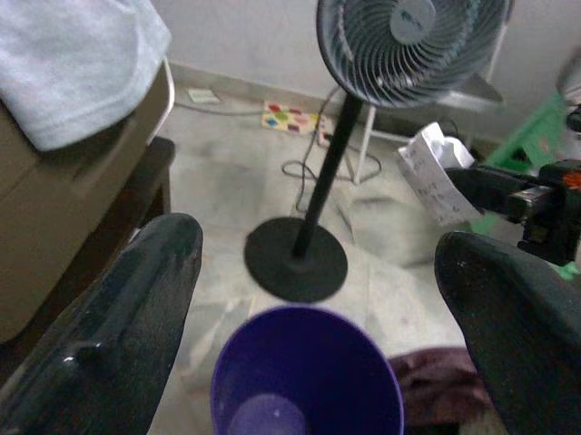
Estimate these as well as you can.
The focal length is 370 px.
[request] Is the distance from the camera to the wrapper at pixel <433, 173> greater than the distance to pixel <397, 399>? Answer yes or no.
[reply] no
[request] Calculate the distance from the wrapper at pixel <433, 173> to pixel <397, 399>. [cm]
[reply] 40.1 centimetres
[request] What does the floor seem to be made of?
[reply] Stone or tile
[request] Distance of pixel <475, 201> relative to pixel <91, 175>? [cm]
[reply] 31.8 centimetres
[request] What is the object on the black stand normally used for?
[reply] Blowing air to cool people
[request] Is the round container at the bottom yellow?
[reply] No, the round container at the bottom is dark blue-purple.
